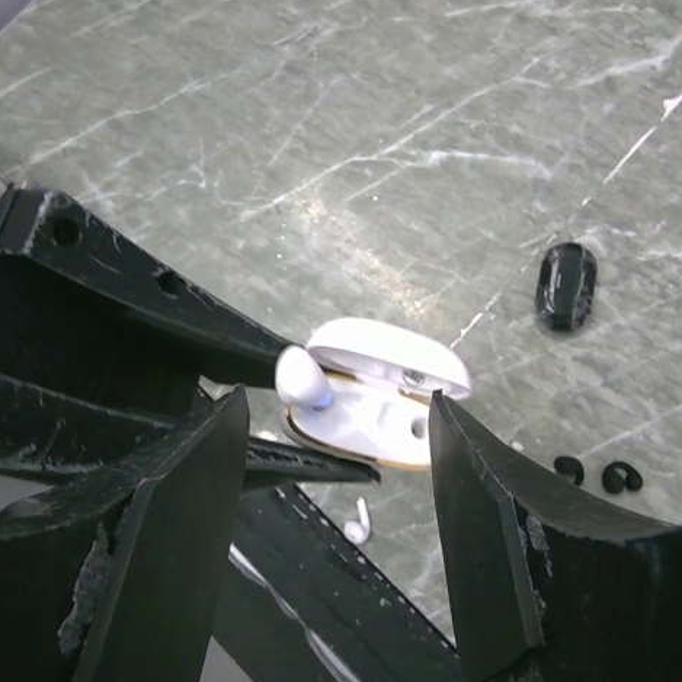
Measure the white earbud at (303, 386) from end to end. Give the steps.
Physical size ≈ 1.7 cm
Edges: (303, 349), (303, 407)
Apparent size = 407 − 349 = 58 px
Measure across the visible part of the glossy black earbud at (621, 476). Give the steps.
Physical size ≈ 2.5 cm
Edges: (603, 479), (639, 474)
Apparent size = √((639 − 603)² + (479 − 474)²) = 36 px
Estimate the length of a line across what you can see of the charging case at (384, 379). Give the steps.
Physical size ≈ 4.2 cm
Edges: (360, 460), (401, 328)
Apparent size = √((401 − 360)² + (460 − 328)²) = 138 px
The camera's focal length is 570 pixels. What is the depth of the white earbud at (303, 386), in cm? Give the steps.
Depth = focal length × physical size ÷ apparent size = 570 × 1.7 ÷ 58 = 16.7 cm
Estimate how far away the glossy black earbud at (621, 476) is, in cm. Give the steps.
Depth = focal length × physical size ÷ apparent size = 570 × 2.5 ÷ 36 = 39.6 cm
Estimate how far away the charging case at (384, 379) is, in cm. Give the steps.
Depth = focal length × physical size ÷ apparent size = 570 × 4.2 ÷ 138 = 17.3 cm
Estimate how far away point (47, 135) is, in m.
0.506
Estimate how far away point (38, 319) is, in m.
0.158
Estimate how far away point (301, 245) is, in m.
0.461
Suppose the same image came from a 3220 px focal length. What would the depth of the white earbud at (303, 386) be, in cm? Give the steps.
Depth = focal length × physical size ÷ apparent size = 3220 × 1.7 ÷ 58 = 94.4 cm
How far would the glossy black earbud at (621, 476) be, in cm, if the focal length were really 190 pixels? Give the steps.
Depth = focal length × physical size ÷ apparent size = 190 × 2.5 ÷ 36 = 13.2 cm
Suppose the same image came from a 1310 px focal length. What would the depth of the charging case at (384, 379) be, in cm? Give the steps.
Depth = focal length × physical size ÷ apparent size = 1310 × 4.2 ÷ 138 = 39.9 cm
